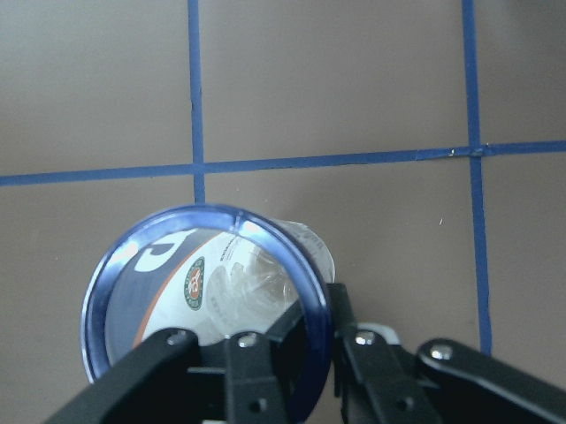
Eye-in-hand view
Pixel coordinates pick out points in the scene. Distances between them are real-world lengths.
[INFO] the spot at pixel (x=491, y=235) / the spot at pixel (x=176, y=342) distance: 31 cm
[INFO] the spot at pixel (x=179, y=287) / the spot at pixel (x=254, y=217) distance: 5 cm
[INFO] the spot at pixel (x=445, y=57) / the spot at pixel (x=538, y=122) distance: 10 cm
[INFO] the spot at pixel (x=445, y=57) depth: 36 cm
[INFO] deeper of the spot at pixel (x=254, y=217) and the spot at pixel (x=179, y=287): The spot at pixel (x=179, y=287)
[INFO] the spot at pixel (x=491, y=235) depth value: 35 cm
[INFO] camera-to-spot at pixel (x=538, y=122) distance: 35 cm
[INFO] the spot at pixel (x=176, y=342) distance from lens: 11 cm
